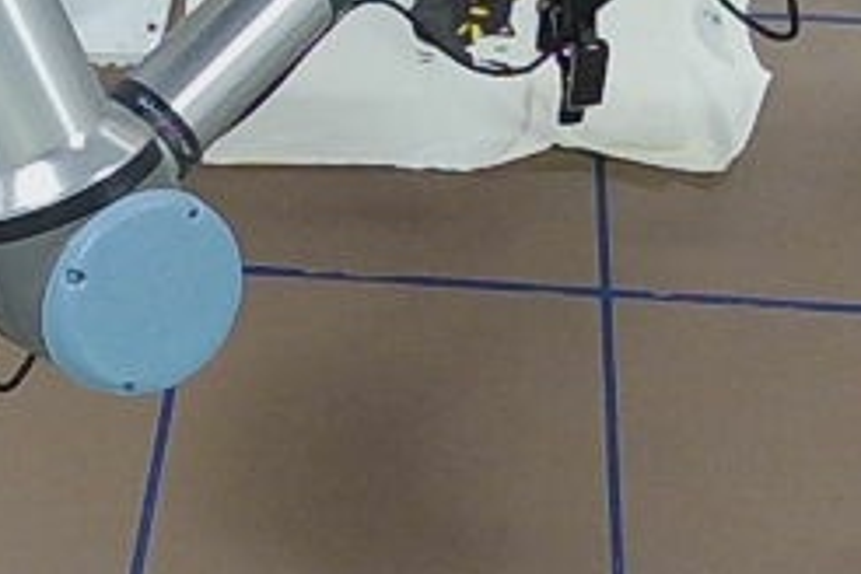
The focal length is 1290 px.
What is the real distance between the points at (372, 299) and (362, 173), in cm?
15.6
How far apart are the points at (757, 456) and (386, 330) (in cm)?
35.0
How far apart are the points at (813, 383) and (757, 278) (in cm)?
12.2
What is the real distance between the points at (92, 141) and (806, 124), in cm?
92.0
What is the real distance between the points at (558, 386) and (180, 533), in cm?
36.3
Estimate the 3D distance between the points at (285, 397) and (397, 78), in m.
0.415
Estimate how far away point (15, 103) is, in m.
0.668
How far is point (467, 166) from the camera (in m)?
1.326
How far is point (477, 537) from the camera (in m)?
1.090
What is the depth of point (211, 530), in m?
1.091
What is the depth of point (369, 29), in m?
1.430
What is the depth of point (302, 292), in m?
1.235
